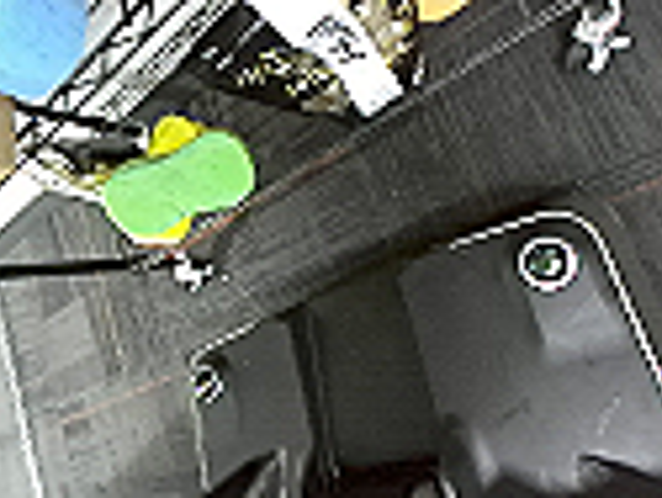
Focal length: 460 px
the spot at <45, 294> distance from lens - 149.6cm
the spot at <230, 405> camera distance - 71.6cm
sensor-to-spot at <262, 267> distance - 102.9cm
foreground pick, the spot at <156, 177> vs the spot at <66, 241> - the spot at <156, 177>
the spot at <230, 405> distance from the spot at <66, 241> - 97.7cm
